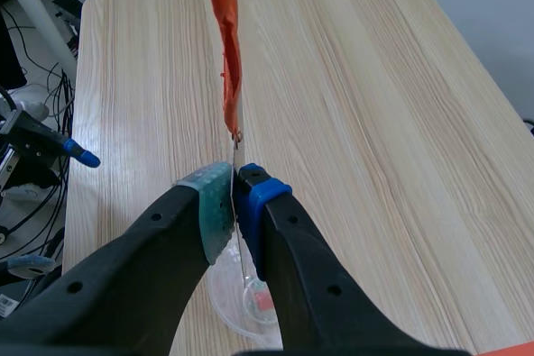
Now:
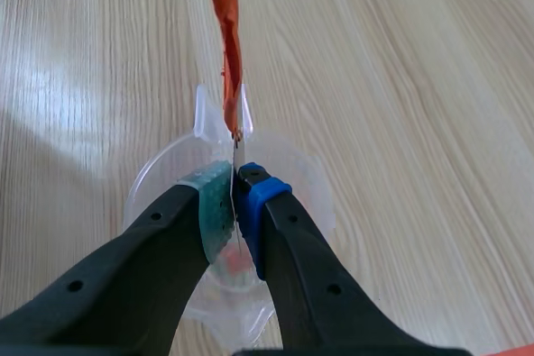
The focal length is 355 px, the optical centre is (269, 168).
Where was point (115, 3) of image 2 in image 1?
[175, 114]
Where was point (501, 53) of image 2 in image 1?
[448, 151]
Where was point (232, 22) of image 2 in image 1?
on the gripper
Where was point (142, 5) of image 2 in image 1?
[194, 116]
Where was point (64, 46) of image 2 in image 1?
[142, 148]
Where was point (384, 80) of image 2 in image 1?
[364, 173]
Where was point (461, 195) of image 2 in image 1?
[415, 257]
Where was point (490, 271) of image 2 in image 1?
[432, 310]
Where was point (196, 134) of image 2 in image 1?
hidden
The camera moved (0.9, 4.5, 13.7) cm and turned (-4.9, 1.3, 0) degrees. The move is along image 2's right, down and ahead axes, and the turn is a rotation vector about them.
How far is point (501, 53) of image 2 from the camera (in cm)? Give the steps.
Same point in image 1: (448, 151)
Lens distortion: small
Without the rotation = (448, 151) rotated by (4.9, -1.3, 0) degrees = (439, 121)
Shift in y = 121 - 53 = 68 px
Pixels from centre = 121 - 168 = -47 px
Depth = (focal length * move down - pixels from centre * move ahead) / shift = (355 * 4.5 - (-47) * 13.7) / 68 = (1597.5 - (-643.9)) / 68 = 2241.4 / 68 = 33.0 cm
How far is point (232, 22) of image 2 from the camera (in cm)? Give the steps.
Same point in image 1: it moves with the camera, so can't triangulate
Depth ≈ 10.0 cm
